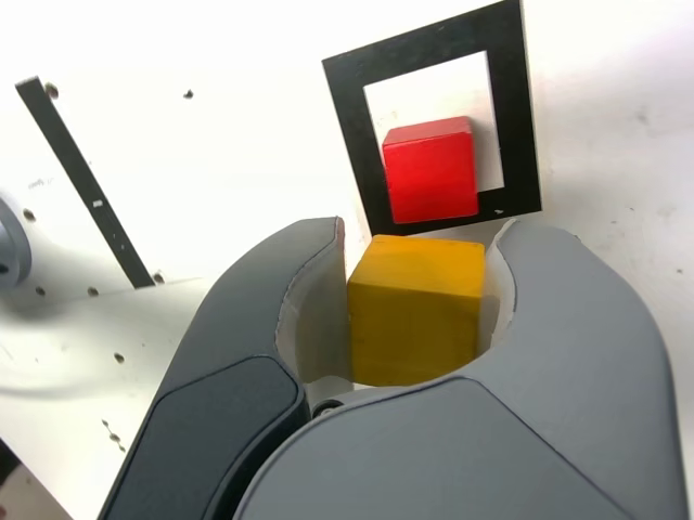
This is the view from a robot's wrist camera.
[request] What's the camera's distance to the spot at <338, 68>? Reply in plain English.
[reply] Looking through the camera, the spot at <338, 68> is about 21.9 cm away.
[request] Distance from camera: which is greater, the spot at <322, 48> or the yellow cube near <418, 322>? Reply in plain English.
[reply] Of the spot at <322, 48> and the yellow cube near <418, 322>, the one farther from the camera is the spot at <322, 48>.
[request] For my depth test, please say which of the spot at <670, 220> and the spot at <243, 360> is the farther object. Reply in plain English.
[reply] Comparing how far the spot at <670, 220> and the spot at <243, 360> are from the camera, the farther is the spot at <670, 220>.
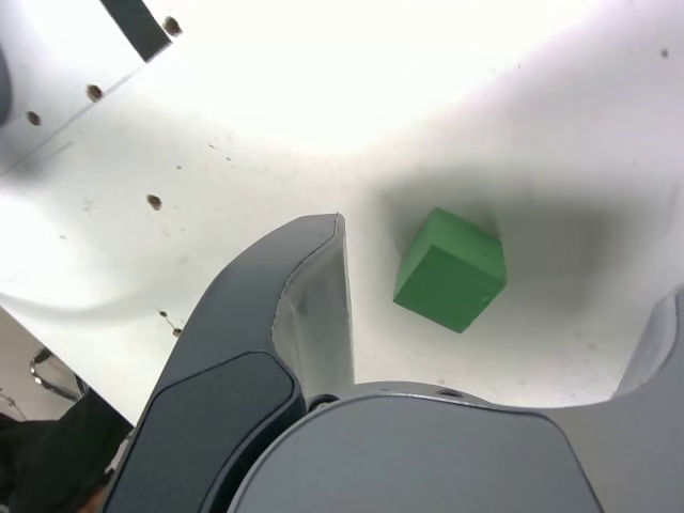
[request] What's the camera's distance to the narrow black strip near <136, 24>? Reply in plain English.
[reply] Looking through the camera, the narrow black strip near <136, 24> is about 20.0 cm away.
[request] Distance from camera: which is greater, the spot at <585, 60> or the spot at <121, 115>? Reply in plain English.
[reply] Of the spot at <585, 60> and the spot at <121, 115>, the one farther from the camera is the spot at <121, 115>.
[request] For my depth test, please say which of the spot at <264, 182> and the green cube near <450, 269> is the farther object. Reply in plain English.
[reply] Comparing how far the spot at <264, 182> and the green cube near <450, 269> are from the camera, the farther is the spot at <264, 182>.
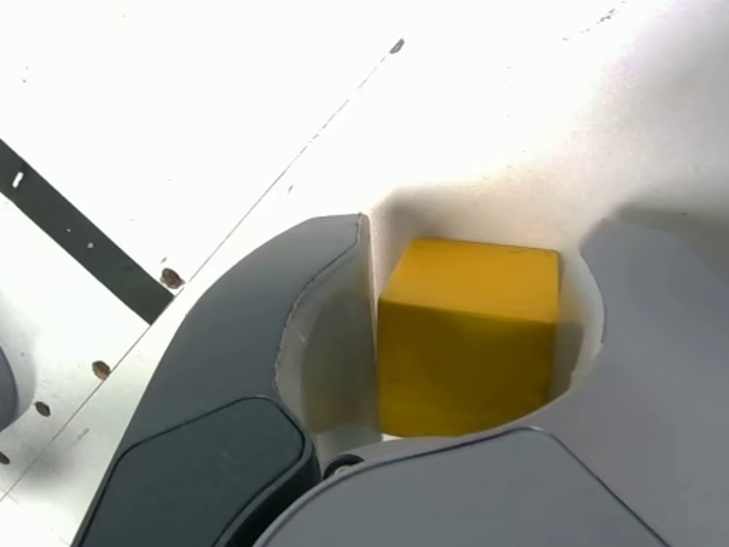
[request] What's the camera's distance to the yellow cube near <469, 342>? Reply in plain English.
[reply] Looking through the camera, the yellow cube near <469, 342> is about 12.1 cm away.
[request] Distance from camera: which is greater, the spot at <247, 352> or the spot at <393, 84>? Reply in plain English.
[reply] Of the spot at <247, 352> and the spot at <393, 84>, the one farther from the camera is the spot at <393, 84>.
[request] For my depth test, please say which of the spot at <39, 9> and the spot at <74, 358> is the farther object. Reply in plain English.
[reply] Comparing how far the spot at <39, 9> and the spot at <74, 358> are from the camera, the farther is the spot at <74, 358>.
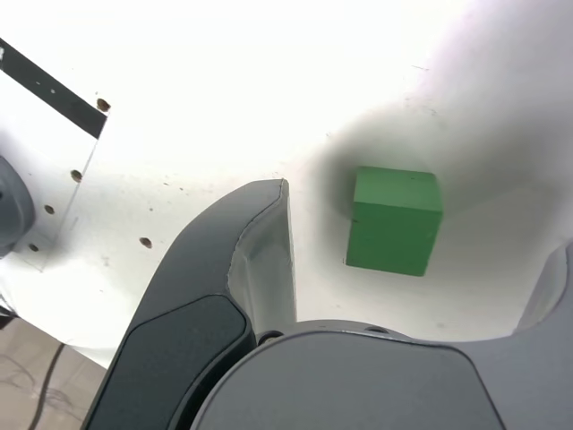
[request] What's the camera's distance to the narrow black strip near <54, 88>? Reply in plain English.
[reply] Looking through the camera, the narrow black strip near <54, 88> is about 21.0 cm away.
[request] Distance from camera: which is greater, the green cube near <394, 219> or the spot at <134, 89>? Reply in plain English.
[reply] Of the green cube near <394, 219> and the spot at <134, 89>, the one farther from the camera is the spot at <134, 89>.
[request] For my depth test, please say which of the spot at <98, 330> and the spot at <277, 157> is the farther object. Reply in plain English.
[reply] Comparing how far the spot at <98, 330> and the spot at <277, 157> are from the camera, the farther is the spot at <98, 330>.
